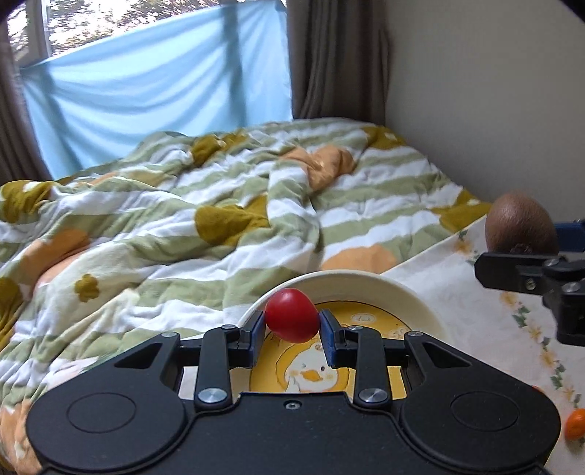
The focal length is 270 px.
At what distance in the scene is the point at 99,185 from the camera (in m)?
0.599

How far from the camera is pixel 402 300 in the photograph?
23.3 cm

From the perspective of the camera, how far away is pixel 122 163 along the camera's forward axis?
0.832m

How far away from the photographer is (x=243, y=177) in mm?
742

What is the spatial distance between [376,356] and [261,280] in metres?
0.367

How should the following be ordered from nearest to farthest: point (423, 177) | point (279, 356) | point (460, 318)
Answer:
1. point (279, 356)
2. point (460, 318)
3. point (423, 177)

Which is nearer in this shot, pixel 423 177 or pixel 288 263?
pixel 288 263

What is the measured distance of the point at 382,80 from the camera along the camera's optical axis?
3.303 ft

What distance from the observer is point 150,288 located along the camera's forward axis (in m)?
0.498

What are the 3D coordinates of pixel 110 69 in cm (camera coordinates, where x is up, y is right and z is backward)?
(80.8, -79.2, -77.1)

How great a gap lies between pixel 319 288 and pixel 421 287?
119 millimetres

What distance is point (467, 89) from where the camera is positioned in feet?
2.102

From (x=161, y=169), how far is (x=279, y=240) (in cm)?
54.6

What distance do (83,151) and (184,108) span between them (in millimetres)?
548

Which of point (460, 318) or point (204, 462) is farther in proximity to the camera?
point (460, 318)

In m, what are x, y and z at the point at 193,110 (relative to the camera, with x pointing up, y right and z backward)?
(0.673, -0.460, -1.077)

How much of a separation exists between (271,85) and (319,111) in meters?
0.272

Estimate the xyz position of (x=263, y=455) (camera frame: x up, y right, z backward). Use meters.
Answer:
(-0.040, -0.006, -0.043)

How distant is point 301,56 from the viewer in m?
0.948

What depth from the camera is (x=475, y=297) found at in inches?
10.15

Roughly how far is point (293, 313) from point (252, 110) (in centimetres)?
129.9

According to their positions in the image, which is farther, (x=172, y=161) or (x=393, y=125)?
(x=393, y=125)

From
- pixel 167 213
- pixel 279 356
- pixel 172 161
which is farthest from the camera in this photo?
pixel 172 161
